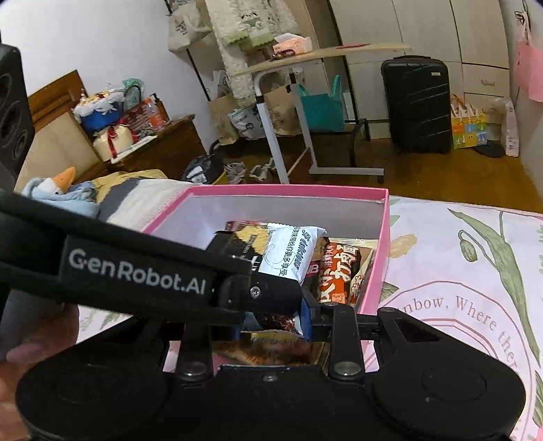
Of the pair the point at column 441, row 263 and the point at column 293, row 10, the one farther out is the point at column 293, row 10.
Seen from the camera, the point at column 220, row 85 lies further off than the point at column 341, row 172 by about 36.5 cm.
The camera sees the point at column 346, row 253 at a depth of 24.3 cm.
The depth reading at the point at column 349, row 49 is 63.6 cm.
